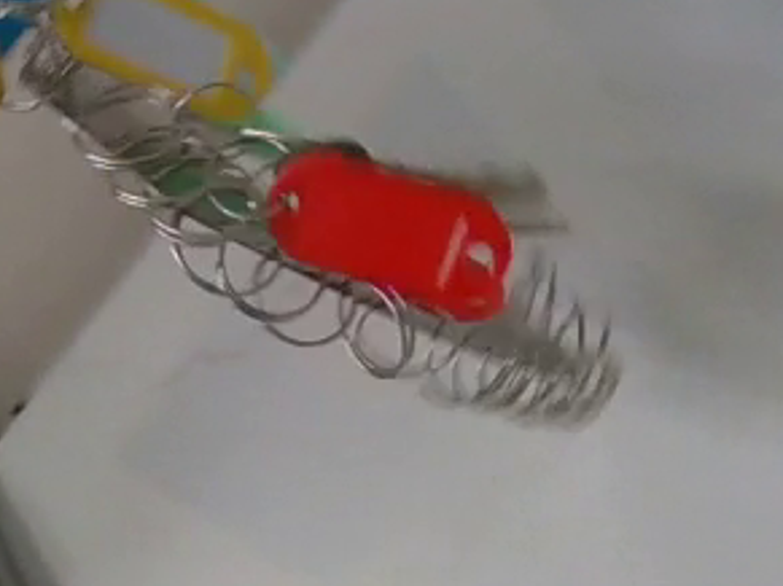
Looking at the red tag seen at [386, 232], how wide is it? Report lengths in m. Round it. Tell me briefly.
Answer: The true width of the red tag seen at [386, 232] is 0.02 meters.
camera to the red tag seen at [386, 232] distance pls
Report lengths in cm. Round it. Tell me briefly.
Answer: The red tag seen at [386, 232] lies at roughly 20 centimeters from the camera.
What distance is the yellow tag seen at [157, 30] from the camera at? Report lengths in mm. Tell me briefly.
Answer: The distance between the lens and the yellow tag seen at [157, 30] is 773 millimeters.
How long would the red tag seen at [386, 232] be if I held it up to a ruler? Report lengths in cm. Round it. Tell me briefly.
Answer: At full length, the red tag seen at [386, 232] measures close to 5 centimeters.
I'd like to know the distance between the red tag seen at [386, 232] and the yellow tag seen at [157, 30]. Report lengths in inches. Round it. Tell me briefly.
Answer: The red tag seen at [386, 232] and the yellow tag seen at [157, 30] are 25 inches apart.
